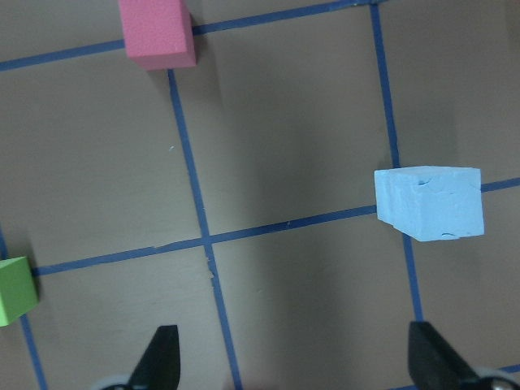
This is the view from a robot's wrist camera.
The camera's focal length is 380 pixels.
the resting block near [432, 203] sideways correction (mm; count right as positive):
+139
gripper advance to level with the resting block near [432, 203] (mm):
183
